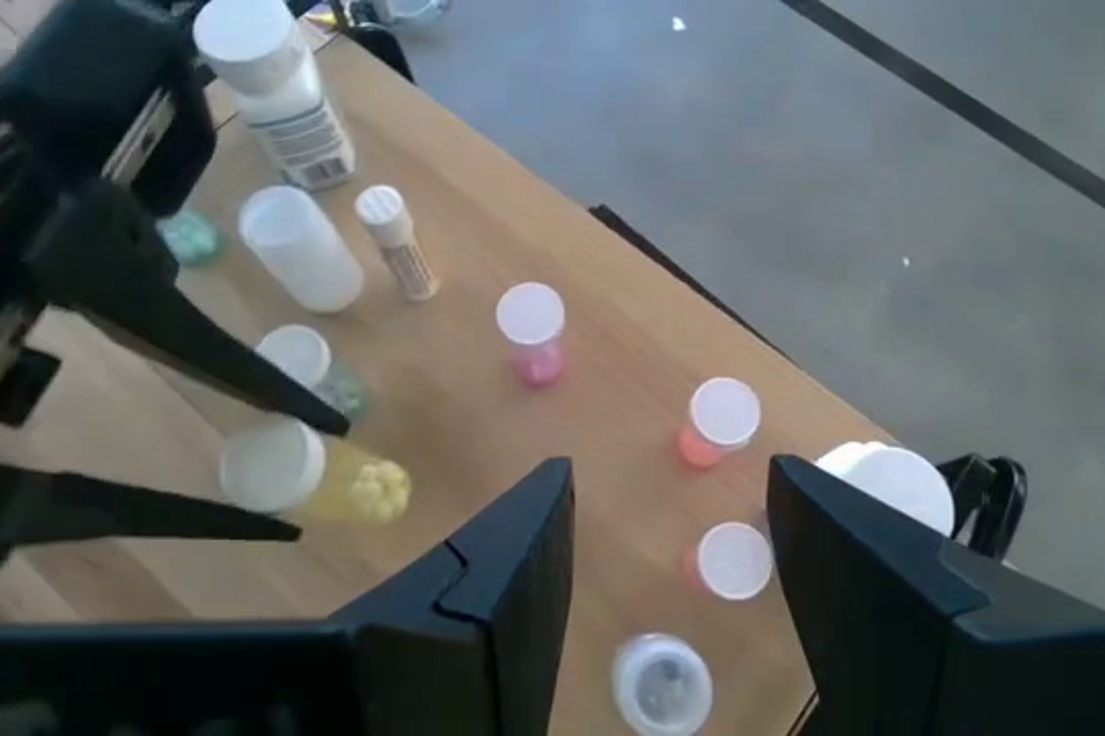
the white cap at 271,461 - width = 0.031 m
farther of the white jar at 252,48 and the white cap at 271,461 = the white jar
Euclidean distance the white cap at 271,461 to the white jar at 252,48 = 0.177 m
